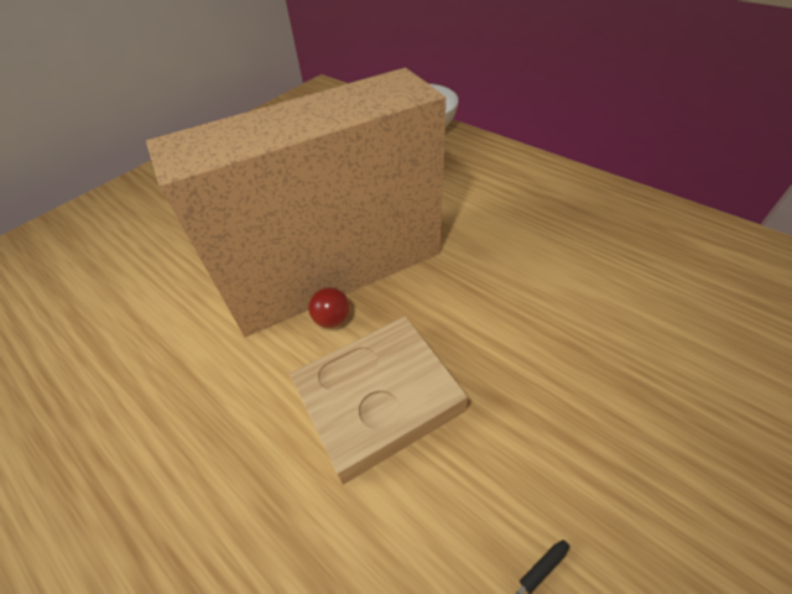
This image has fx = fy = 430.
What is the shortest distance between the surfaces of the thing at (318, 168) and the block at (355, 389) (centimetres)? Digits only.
7.4
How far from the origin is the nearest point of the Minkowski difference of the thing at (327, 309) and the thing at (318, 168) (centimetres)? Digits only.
0.4
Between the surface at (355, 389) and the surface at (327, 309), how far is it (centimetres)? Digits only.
8.3
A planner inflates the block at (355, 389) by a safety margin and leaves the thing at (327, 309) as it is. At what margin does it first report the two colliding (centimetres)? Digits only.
3.1
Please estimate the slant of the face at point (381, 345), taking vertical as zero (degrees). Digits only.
89
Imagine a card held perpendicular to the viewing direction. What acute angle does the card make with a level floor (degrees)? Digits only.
40
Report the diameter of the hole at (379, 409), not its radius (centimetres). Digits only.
3.3
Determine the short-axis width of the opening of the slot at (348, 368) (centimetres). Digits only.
2.9
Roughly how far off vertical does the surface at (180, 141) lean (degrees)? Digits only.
90
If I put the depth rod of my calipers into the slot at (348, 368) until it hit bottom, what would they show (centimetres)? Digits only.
0.3
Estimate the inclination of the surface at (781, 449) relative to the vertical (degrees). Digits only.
90
